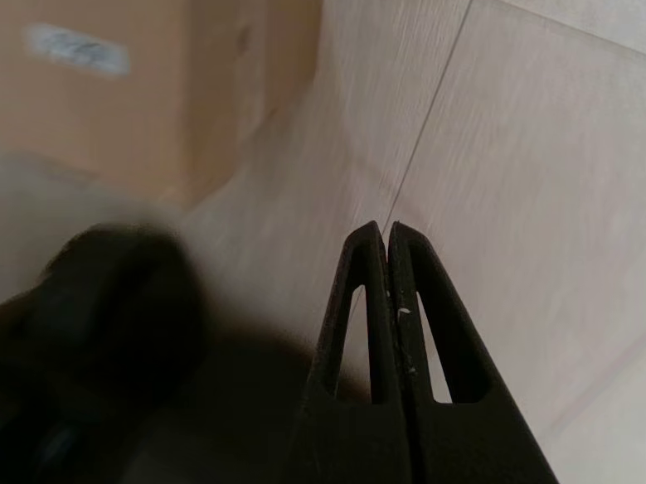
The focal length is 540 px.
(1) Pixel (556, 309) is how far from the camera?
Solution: I'd estimate 15.0 inches.
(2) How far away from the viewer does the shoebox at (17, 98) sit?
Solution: About 8.9 inches from the camera.
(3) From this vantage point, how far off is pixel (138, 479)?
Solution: Roughly 11.3 inches from the viewpoint.
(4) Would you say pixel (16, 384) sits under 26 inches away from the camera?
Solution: yes
